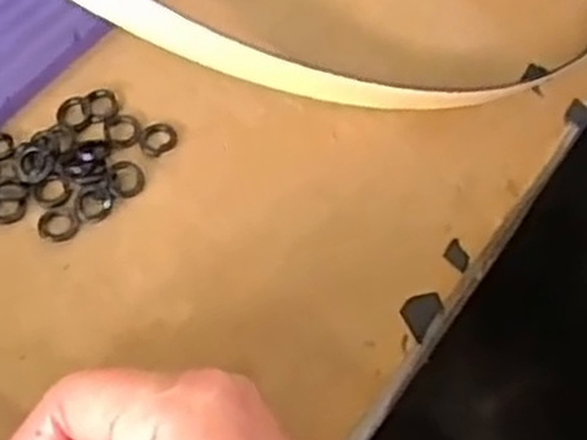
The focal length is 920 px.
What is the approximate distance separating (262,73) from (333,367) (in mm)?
101

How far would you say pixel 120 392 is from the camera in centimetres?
23.5

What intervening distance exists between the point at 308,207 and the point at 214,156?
0.121ft

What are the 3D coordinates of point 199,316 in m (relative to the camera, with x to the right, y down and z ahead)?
(-0.030, 0.030, 0.292)

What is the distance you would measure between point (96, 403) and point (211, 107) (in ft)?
0.41

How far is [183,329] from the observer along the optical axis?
290 millimetres

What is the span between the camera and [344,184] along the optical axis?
1.032ft

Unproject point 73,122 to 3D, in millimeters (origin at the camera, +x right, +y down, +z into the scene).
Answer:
(-78, -34, 321)

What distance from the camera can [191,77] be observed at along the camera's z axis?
331mm

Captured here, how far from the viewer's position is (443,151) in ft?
1.08

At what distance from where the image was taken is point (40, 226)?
30.1 cm

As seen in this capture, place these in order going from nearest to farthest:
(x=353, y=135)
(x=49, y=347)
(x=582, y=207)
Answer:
(x=49, y=347), (x=353, y=135), (x=582, y=207)

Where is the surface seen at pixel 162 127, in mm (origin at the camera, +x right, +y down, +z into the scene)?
(-46, -32, 319)

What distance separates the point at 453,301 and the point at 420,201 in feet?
0.12

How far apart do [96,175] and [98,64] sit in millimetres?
47

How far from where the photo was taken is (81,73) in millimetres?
329

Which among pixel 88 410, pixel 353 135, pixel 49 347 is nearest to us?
pixel 88 410

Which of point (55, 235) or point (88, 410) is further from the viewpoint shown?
point (55, 235)

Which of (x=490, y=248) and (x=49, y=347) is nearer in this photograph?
(x=49, y=347)

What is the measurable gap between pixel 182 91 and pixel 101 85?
2.9 centimetres

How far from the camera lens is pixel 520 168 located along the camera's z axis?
1.115 feet

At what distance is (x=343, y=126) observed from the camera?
1.069ft

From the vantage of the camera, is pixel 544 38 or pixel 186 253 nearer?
pixel 186 253
